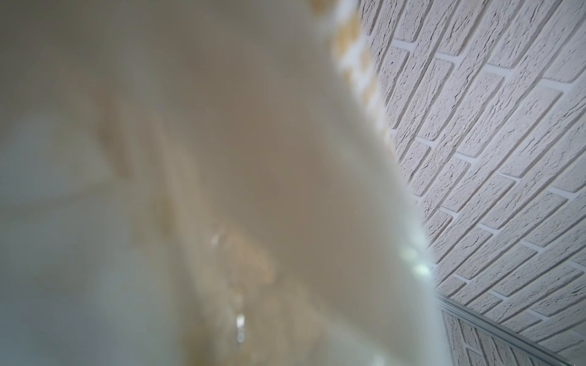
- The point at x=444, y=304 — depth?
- 65.4 cm.
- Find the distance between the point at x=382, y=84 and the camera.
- The camera is 51.1 cm from the point at x=382, y=84.
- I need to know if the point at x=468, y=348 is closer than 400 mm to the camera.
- Nope
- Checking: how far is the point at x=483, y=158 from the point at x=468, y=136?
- I get 6.2 cm.
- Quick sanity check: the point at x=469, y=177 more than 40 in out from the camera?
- Nope
